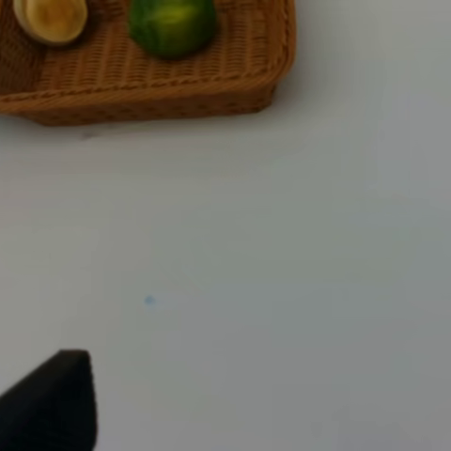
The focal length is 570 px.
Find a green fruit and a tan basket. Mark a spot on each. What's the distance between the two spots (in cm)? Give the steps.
Green fruit: at (170, 28), depth ~ 52.3 cm
Tan basket: at (51, 77), depth ~ 56.9 cm
Gap in the image plane ~ 13.0 cm
Depth gap = 56.9 - 52.3 = 4.6 cm
Distance = sqrt(gap in the image plane**2 + depth gap**2) = sqrt(13.0**2 + 4.6**2) = 13.8 cm
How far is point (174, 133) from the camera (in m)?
0.52
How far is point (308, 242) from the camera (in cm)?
44.8
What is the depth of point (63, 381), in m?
0.10
